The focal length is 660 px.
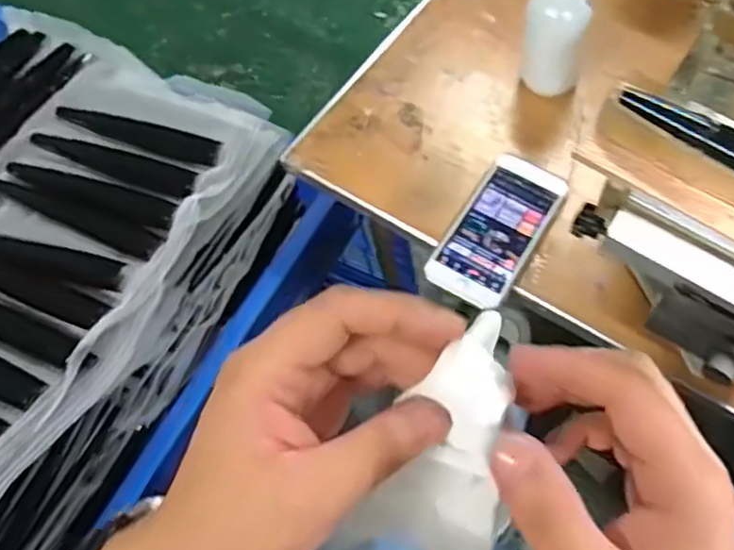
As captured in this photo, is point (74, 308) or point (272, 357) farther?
point (74, 308)

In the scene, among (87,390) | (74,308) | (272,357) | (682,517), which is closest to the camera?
(682,517)

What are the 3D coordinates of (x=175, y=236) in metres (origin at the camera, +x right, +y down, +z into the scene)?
(-0.162, -0.036, 0.628)

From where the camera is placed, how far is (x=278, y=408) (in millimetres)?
271

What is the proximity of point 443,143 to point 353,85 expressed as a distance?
0.120 metres

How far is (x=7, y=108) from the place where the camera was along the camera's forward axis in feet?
2.329

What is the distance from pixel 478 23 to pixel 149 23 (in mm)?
1303

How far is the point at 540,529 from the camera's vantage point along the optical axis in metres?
0.225

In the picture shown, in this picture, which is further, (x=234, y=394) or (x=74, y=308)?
(x=74, y=308)

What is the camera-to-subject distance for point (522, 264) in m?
0.594

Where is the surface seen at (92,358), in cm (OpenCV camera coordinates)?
(-21.5, 6.7, 59.7)

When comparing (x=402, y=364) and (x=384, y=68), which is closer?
(x=402, y=364)

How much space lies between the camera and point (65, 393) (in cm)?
57.9

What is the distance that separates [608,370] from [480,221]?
1.232ft

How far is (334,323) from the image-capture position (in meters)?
0.262

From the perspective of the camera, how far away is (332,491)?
26.0cm

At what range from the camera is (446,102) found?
0.694m

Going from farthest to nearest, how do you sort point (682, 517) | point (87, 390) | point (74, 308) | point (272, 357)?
point (74, 308)
point (87, 390)
point (272, 357)
point (682, 517)

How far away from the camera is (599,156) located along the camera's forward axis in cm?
37.9

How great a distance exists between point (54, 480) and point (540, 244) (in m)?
0.466

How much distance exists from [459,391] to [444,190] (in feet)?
1.291

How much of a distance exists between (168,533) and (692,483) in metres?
0.200

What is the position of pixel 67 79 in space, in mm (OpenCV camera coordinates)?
(-293, -200, 739)
